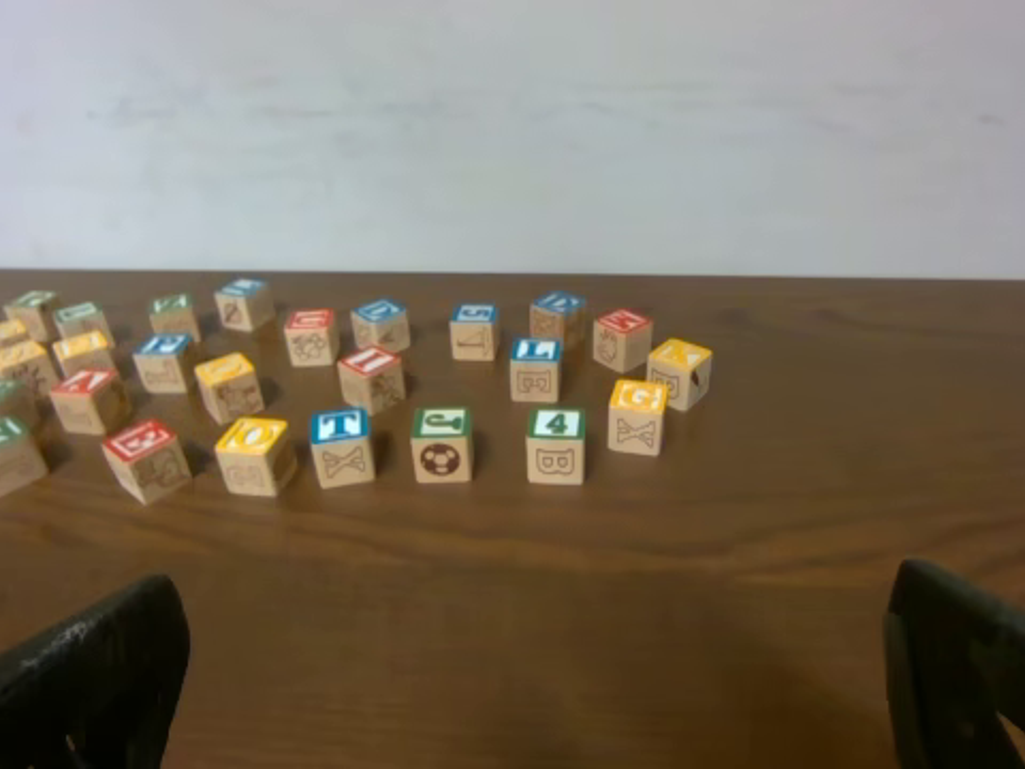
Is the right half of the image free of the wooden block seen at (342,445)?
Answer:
yes
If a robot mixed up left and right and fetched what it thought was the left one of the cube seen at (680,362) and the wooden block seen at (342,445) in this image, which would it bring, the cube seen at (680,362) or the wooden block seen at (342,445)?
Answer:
the cube
